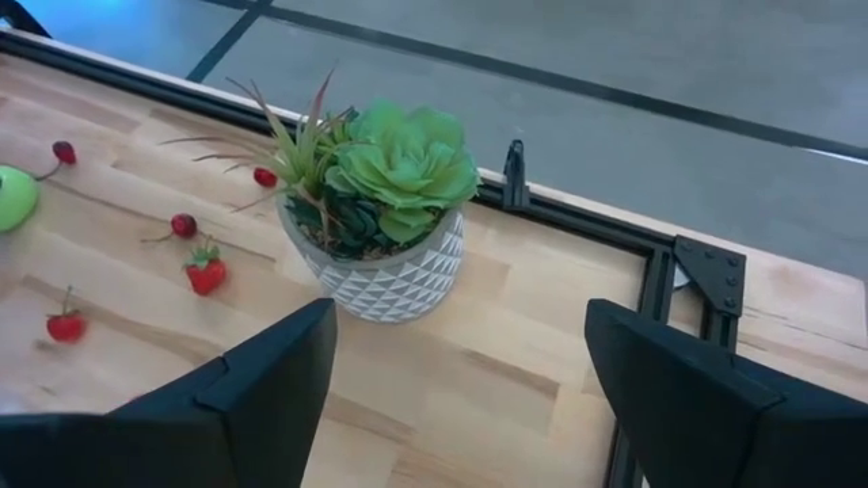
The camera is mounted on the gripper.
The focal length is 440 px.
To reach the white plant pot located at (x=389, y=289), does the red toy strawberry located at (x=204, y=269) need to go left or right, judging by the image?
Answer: right
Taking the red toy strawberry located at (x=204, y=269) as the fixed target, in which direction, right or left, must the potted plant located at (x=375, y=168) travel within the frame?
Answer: left
